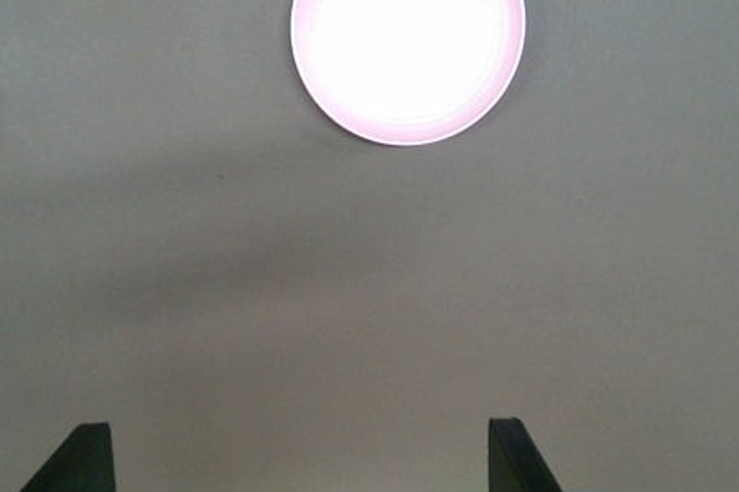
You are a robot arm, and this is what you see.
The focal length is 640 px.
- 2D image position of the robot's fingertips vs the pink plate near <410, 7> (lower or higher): lower
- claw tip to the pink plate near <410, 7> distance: 44.8 cm
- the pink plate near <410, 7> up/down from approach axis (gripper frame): 17.8 cm up
